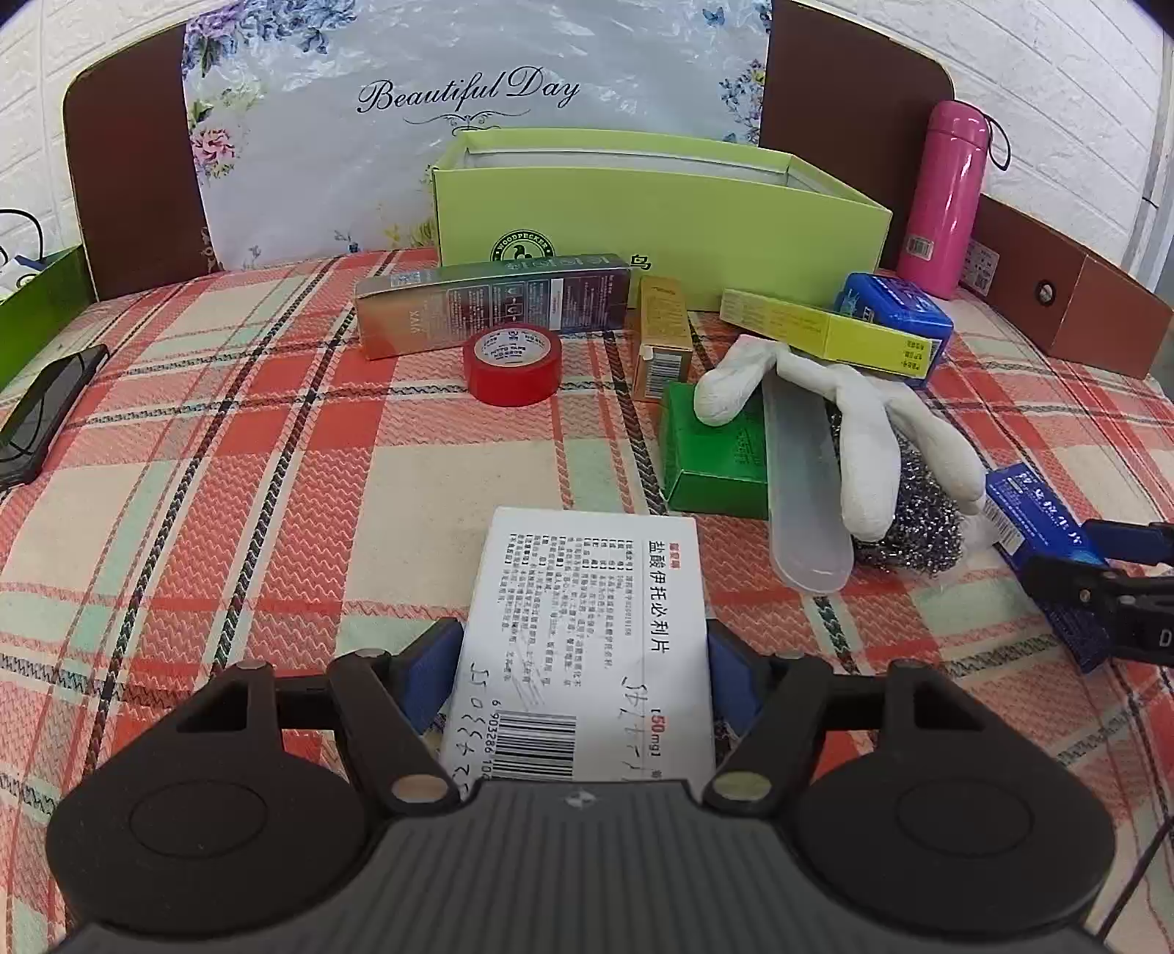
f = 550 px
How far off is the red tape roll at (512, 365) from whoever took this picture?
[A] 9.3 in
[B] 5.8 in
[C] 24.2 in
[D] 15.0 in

A

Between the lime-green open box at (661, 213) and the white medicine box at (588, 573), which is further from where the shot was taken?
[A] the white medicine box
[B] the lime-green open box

B

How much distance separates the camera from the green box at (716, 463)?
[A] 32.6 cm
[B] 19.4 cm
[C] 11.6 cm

B

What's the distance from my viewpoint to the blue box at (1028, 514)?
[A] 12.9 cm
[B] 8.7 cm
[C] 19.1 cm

C

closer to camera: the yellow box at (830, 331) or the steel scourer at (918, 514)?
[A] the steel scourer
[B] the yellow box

A

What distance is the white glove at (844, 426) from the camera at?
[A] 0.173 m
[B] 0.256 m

A

